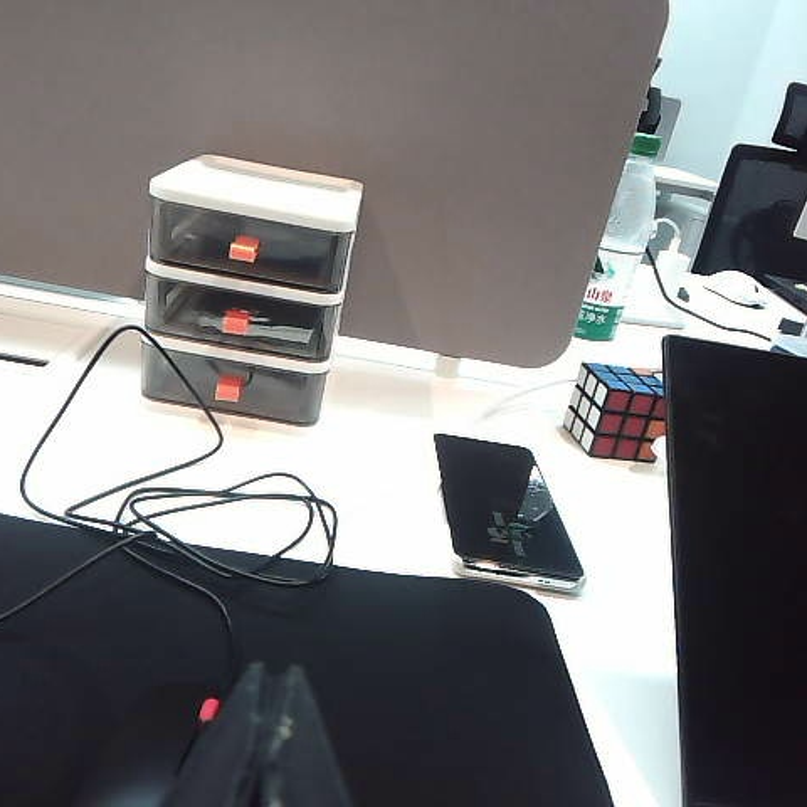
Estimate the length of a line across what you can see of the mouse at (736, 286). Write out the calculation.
Real span ≈ 8.3 cm
Opposite edges: (712, 274), (766, 301)
Apparent span = sqrt((766 - 712)^2 + (301 - 274)^2) = 60 px
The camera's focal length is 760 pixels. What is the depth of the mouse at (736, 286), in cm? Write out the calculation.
Distance from the camera = focal length * real span / apparent span = 760 * 8.3 / 60 = 105.1 cm
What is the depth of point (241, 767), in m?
0.080
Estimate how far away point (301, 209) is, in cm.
48.4
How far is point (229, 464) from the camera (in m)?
0.487
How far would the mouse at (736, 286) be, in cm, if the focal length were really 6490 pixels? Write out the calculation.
Distance from the camera = focal length * real span / apparent span = 6490 * 8.3 / 60 = 897.8 cm
